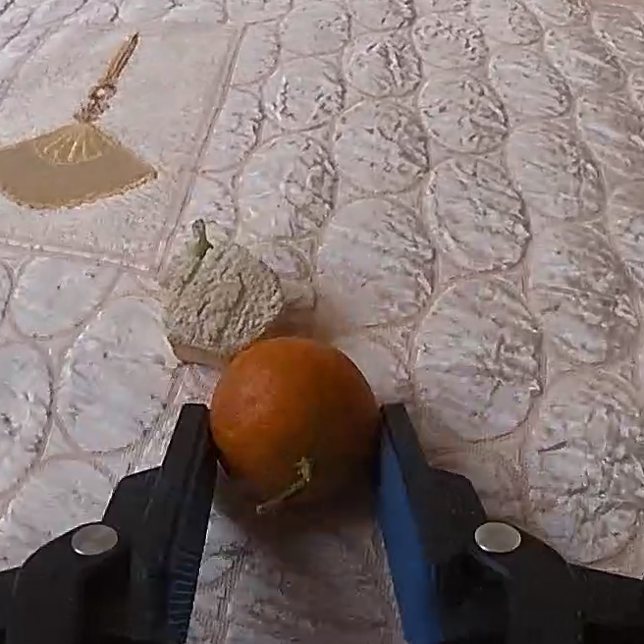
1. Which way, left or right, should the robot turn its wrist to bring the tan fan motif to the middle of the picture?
Left
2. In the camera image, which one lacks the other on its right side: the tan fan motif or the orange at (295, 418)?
The orange
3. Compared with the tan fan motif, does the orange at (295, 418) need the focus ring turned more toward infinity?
No
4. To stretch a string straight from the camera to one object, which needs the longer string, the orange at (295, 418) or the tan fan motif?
The tan fan motif
